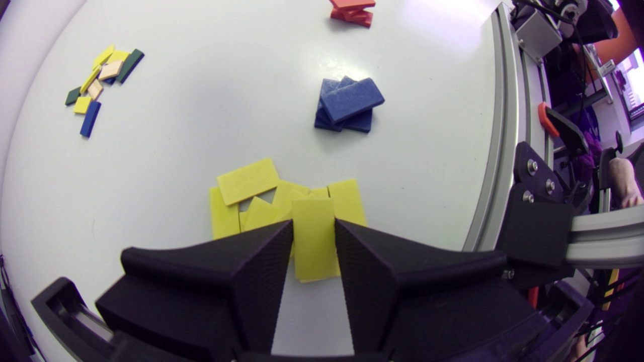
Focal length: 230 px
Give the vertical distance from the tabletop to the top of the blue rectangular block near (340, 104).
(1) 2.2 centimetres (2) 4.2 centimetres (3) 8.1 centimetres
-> 1
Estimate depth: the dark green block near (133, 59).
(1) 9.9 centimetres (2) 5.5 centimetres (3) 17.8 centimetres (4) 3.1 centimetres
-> 3
